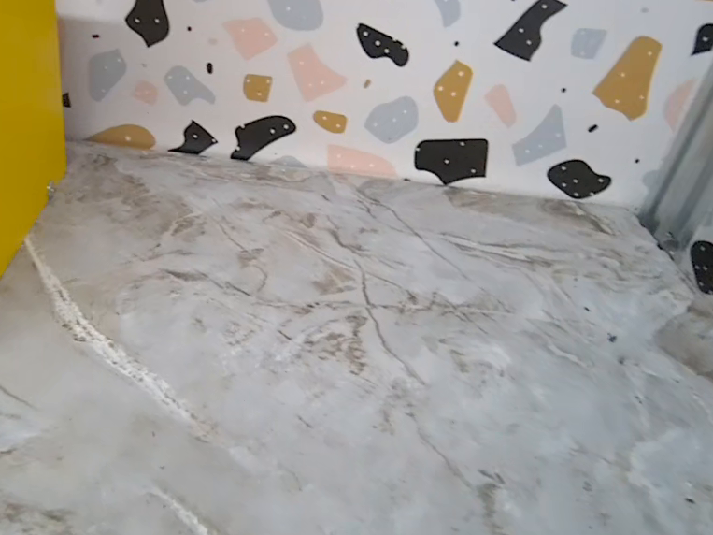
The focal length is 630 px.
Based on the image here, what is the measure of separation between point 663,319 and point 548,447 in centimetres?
14.2

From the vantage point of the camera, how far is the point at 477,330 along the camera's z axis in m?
0.347

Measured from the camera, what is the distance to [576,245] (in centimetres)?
44.6

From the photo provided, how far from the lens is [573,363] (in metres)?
0.343

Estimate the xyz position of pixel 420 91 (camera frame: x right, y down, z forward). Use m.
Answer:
(0.041, -0.121, 0.492)

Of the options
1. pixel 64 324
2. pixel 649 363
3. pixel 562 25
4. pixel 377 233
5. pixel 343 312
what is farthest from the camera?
pixel 562 25

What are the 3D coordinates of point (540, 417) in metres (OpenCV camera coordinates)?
(0.079, 0.064, 0.305)

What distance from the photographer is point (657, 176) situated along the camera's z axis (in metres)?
0.544

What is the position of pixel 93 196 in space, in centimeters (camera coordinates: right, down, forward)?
(-16.8, -4.2, 37.6)

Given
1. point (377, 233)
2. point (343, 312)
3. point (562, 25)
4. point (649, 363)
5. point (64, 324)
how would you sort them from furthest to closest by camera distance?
point (562, 25) > point (377, 233) > point (649, 363) > point (343, 312) > point (64, 324)

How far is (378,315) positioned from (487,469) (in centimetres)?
9.6

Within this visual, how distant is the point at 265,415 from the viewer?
26.6 centimetres

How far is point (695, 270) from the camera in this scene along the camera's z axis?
53.7 cm

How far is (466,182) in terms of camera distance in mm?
532

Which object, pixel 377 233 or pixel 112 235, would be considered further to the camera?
pixel 377 233

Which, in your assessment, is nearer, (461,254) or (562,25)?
(461,254)

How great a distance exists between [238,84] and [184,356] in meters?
0.255

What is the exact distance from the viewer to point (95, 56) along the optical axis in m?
0.450

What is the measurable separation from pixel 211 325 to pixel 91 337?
59mm

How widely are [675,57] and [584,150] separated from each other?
0.077 m

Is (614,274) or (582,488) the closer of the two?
(582,488)

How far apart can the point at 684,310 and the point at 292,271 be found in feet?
0.746

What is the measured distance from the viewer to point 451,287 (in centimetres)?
37.5
